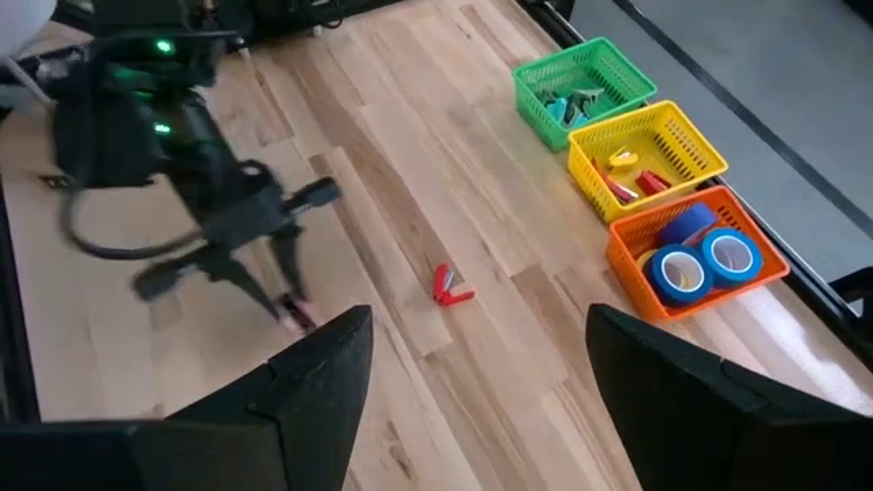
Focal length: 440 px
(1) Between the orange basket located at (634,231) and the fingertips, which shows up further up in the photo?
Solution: The orange basket located at (634,231).
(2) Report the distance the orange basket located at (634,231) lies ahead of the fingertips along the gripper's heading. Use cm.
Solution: About 35.9 centimeters.
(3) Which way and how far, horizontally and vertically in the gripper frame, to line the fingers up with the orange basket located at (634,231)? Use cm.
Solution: Right: 19.4 centimeters, then down: 9.8 centimeters.
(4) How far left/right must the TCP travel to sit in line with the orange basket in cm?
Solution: Right: 19.4 centimeters.
